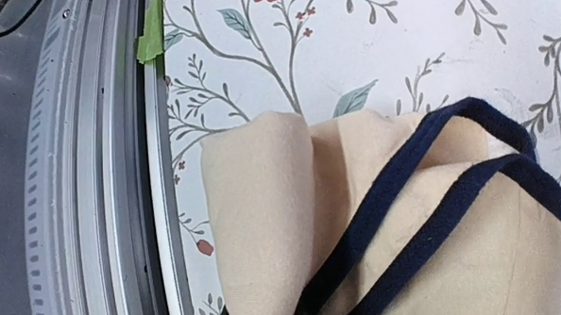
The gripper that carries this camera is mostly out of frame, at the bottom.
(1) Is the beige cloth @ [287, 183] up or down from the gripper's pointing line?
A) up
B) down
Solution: A
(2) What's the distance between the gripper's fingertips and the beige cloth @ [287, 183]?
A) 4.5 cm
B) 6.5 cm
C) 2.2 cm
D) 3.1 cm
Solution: A
